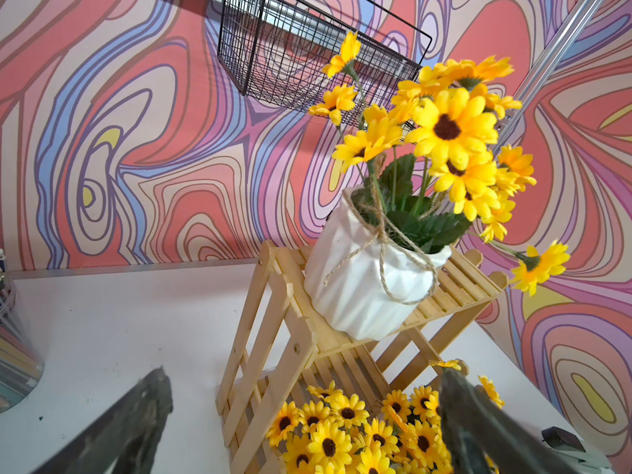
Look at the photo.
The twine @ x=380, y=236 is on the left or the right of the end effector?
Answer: right
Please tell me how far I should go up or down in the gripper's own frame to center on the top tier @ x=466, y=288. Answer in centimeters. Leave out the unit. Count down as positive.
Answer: 11.0
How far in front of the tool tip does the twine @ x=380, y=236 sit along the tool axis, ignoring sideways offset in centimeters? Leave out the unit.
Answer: 8.3
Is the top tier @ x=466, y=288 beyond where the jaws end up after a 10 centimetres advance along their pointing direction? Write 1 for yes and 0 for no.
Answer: 1
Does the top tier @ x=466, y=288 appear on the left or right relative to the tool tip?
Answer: right
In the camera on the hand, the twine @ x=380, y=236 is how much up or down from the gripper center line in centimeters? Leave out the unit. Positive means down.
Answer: -1.1
